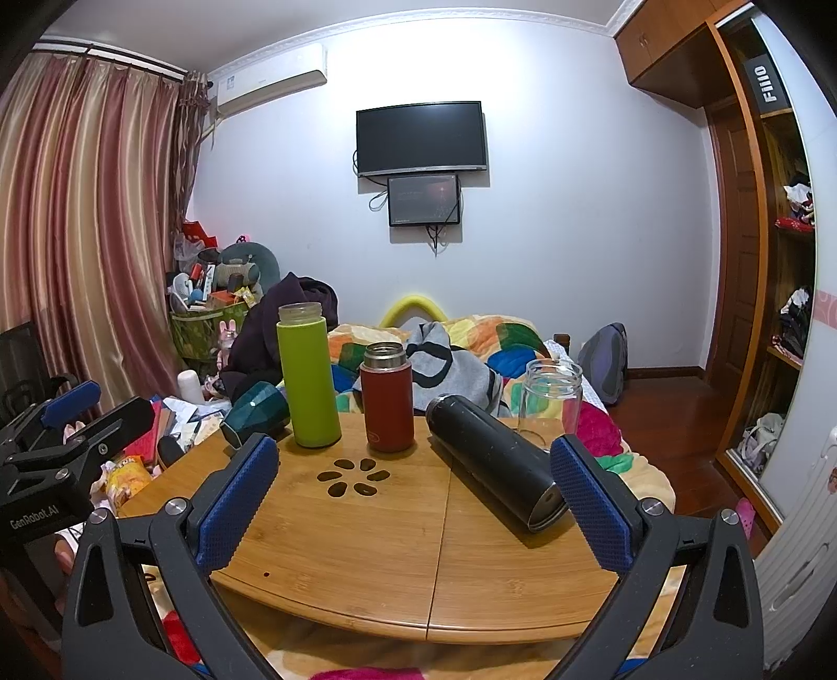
**Question:** Scanning the photo from left to right, which object comes up first: the dark teal cup seen at (256, 410) or the black flask seen at (494, 461)?
**Answer:** the dark teal cup

**Question:** Which half of the picture (left or right) would you mask so that the dark teal cup seen at (256, 410) disappears?
**Answer:** left

**Question:** Which one, the black flask seen at (494, 461) or the tall green cup seen at (307, 377), is not the rightmost of the two?
**Answer:** the tall green cup

